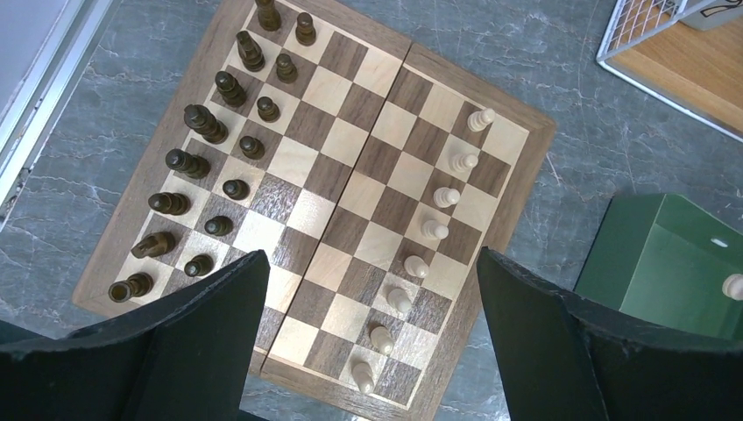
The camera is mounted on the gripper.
As seen in the photo, from the gripper the pale pawn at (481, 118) is off to the right.
The pale pawn at (481, 118) reaches the board at (364, 138) after moving, by the camera's directions, 9.0 centimetres left, 1.4 centimetres down and 0.6 centimetres forward.
